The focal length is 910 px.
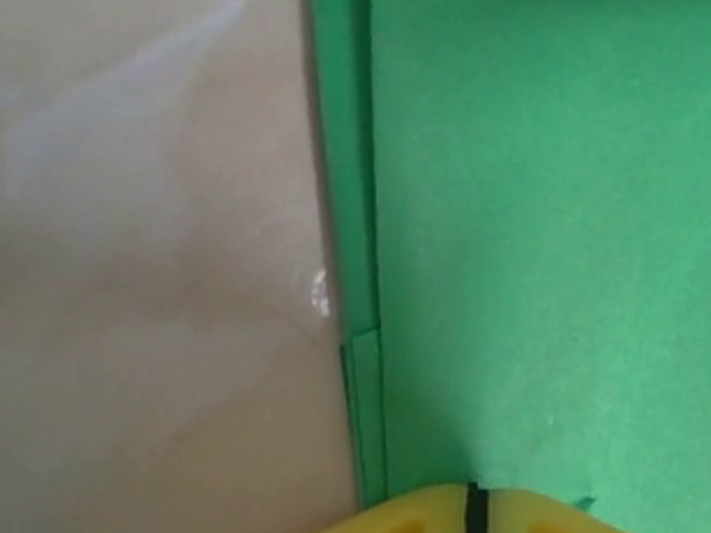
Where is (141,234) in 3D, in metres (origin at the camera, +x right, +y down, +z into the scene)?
(-0.016, -0.003, 0.073)

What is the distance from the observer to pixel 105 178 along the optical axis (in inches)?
2.76

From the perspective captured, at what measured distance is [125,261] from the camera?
0.073 m

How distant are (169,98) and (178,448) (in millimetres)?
29

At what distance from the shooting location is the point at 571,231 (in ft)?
0.294

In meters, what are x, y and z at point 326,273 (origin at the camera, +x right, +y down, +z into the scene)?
(-0.002, 0.001, 0.081)

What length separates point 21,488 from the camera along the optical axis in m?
0.074

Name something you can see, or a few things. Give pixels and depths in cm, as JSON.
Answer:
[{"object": "paper", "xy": [668, 104], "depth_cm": 9.1}]

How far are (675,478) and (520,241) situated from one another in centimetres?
4.1

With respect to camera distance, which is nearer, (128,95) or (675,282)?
(128,95)

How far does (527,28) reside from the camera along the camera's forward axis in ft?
0.266

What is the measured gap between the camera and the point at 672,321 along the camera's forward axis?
100mm

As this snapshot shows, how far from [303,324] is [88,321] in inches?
0.71

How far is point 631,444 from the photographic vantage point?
0.102m

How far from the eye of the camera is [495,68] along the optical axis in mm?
81

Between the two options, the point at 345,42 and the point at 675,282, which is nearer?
the point at 345,42
